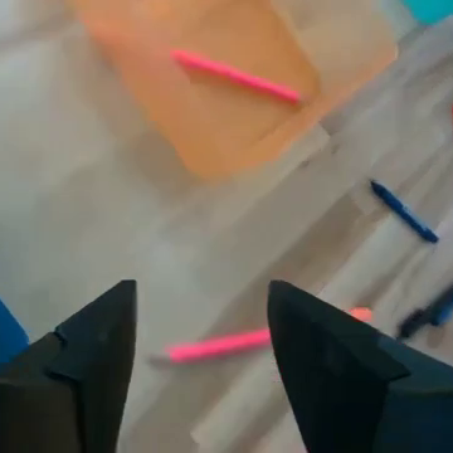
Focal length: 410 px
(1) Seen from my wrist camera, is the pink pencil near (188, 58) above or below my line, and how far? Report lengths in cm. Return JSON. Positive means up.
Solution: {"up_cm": 7.3}
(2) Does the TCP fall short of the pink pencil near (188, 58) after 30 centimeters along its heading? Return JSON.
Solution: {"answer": false}
